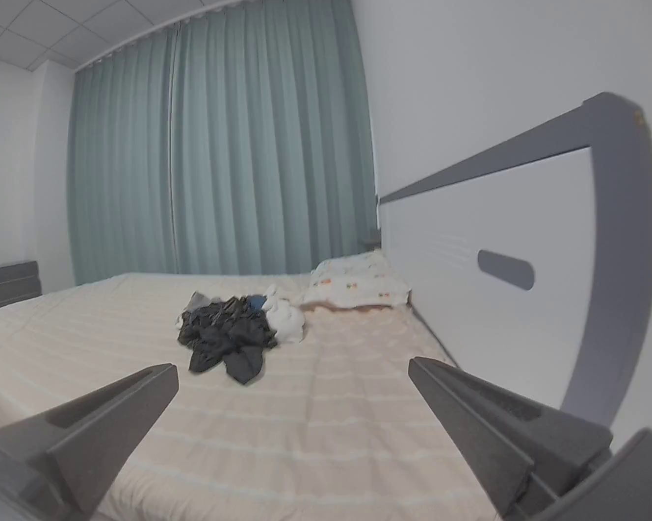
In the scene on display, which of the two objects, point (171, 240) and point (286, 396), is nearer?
point (286, 396)

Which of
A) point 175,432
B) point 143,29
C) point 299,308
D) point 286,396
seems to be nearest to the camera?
point 175,432

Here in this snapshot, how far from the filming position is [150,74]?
1732mm

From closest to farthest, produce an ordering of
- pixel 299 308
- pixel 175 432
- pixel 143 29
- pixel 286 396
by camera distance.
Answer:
pixel 175 432, pixel 286 396, pixel 299 308, pixel 143 29

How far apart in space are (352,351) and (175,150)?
2.187m

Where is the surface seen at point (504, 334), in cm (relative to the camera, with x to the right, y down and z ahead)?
(28.9, 12.0, 36.8)

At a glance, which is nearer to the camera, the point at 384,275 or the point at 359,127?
the point at 384,275

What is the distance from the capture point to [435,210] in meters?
0.667

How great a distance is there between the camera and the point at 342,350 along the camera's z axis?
684mm

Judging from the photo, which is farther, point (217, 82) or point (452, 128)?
point (217, 82)

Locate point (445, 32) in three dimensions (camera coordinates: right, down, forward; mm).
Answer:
(286, -488, 412)

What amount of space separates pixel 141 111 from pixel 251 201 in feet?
4.993

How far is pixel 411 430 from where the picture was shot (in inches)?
15.36

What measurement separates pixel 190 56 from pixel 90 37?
1328mm

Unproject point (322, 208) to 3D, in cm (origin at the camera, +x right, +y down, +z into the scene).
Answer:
(-2.6, -39.8, 191.4)

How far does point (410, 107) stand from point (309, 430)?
0.960m

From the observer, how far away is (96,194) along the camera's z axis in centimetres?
196.7

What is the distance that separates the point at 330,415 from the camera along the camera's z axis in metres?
0.443

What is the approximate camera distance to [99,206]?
1987 millimetres

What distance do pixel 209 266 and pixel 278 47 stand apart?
198.5 cm

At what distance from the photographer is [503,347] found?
36.9cm

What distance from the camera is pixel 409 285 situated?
36.98 inches

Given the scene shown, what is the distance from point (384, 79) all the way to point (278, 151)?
1.020 m
